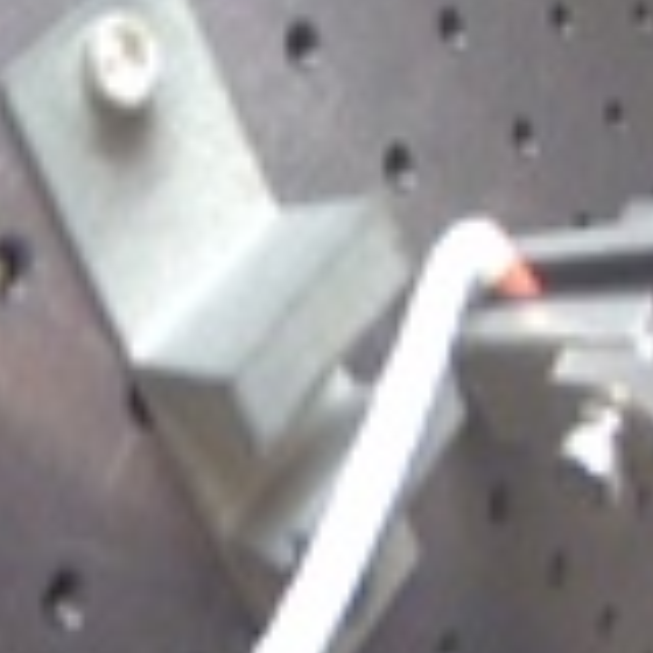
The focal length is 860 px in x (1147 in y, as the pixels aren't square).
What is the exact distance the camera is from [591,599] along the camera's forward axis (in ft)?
0.597

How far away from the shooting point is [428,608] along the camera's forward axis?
15.0 cm

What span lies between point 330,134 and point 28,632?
0.236 ft

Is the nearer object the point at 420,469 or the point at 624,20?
the point at 420,469

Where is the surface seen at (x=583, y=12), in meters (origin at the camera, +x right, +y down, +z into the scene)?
(0.056, -0.051, 0.176)

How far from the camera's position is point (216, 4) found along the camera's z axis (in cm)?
12.1

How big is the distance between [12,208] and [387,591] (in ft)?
0.247

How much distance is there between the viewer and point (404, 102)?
143 mm

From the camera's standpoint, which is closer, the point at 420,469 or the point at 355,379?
the point at 420,469

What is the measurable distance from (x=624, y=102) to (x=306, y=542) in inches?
4.93

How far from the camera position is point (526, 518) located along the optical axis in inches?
6.54

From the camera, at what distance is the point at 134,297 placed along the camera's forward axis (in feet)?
0.364

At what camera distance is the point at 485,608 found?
0.523 ft

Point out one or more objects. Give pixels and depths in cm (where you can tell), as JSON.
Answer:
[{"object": "cable", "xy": [355, 542]}, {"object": "grey fixture", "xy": [191, 191], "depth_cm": 11.6}]

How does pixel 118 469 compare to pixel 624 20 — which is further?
pixel 624 20

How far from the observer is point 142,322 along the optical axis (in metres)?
0.112

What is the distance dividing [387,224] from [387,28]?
4.5cm

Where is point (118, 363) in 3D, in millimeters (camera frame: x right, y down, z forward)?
(-28, 4, 113)
